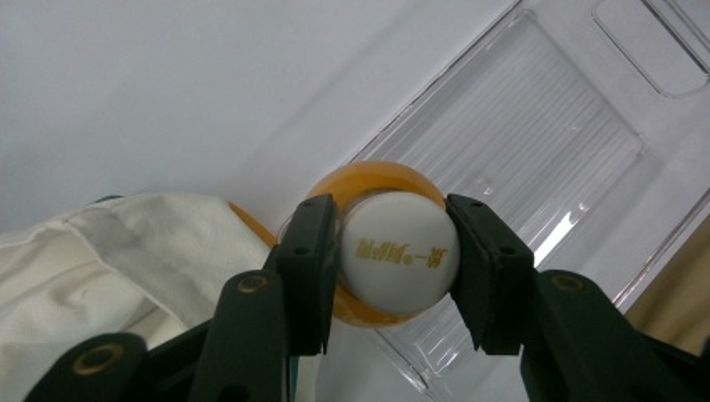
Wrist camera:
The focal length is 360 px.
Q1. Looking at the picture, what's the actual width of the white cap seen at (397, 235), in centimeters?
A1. 3.0

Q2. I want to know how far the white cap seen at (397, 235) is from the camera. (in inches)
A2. 3.6

